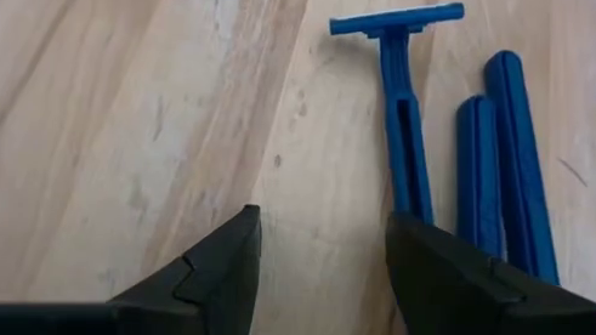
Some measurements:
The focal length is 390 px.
is the razor handles at (415, 198) left of the jaws No
How far back from the lens is the razor handles at (415, 198)? Around 108 millimetres
